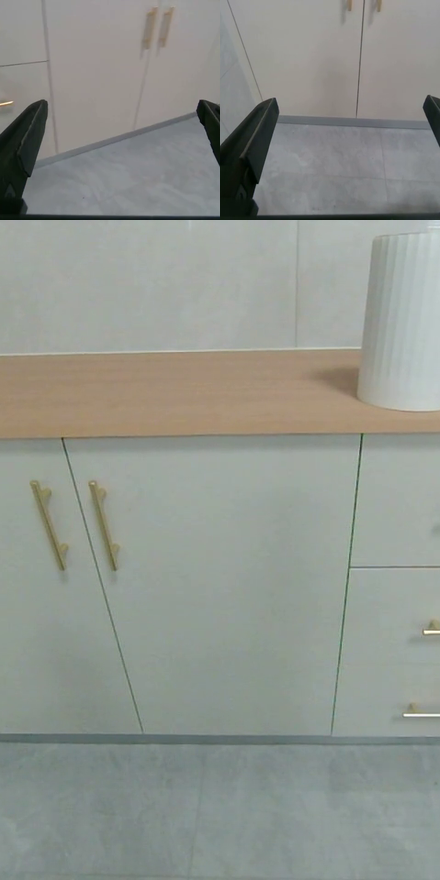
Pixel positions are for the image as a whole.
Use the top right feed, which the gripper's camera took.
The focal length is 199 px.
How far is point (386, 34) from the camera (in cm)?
61.4
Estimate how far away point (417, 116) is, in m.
0.86
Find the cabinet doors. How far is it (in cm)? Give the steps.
Pixel: (325, 55)
Endpoints: (250, 58), (359, 58)
Apparent span = 359 - 250 = 109 px
True span: about 38.1 cm
Distance = focal length * true span / apparent span = 199 * 38.1 / 109 = 69.6 cm
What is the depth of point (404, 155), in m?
0.87
